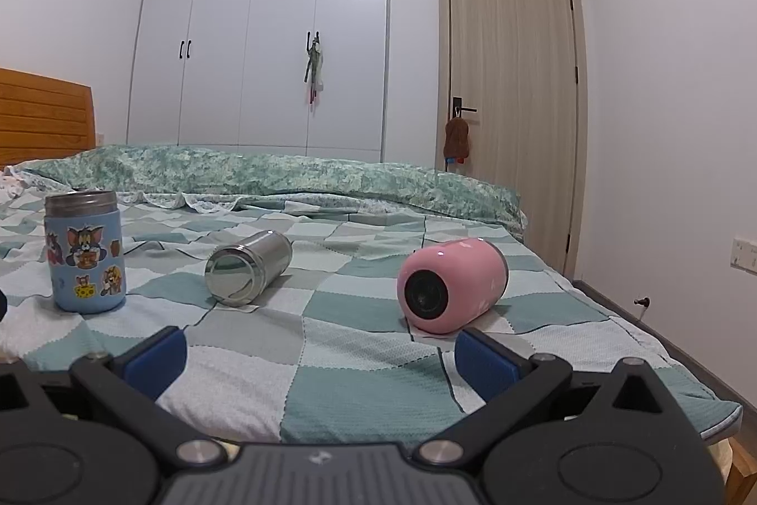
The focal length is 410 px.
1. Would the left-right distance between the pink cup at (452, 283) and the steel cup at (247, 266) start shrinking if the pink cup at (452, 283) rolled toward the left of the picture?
Yes.
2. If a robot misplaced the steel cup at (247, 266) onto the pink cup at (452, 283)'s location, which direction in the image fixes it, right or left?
Left.
